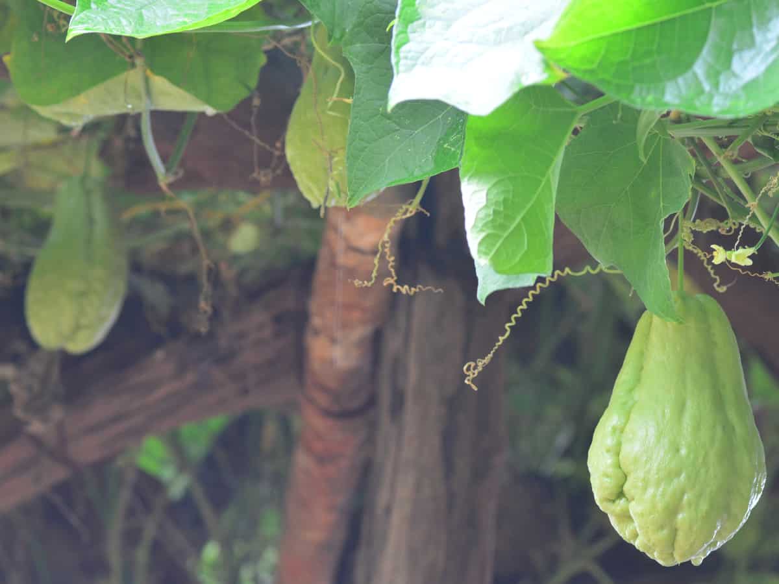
Between the vine stem located at (680,262) and the green stem located at (147,124), which is nearer the lens? Reply in plain English.
Answer: That would be the vine stem.
Between the curly tendril located at (517,315) and the point at (276,80), which is nearer the lens? Reply in plain English.
Answer: That would be the curly tendril located at (517,315).
Between the point at (773,60) and the chayote fruit located at (678,437), which is nearer the lens? Reply in plain English.
Answer: That would be the point at (773,60).
Between the green leaf located at (626,198) and the point at (533,263), which is nearer the lens? Reply in plain English.
Answer: That would be the point at (533,263).
How much distance separates the camera from the point at (685,398)? No need to be exact. Reply in plain English.
Answer: The camera is 66 cm from the point at (685,398).
How far off is the chayote fruit located at (678,437) from the green stem located at (147,124)? No need to be exact. Reply in plain English.
Answer: approx 41 cm
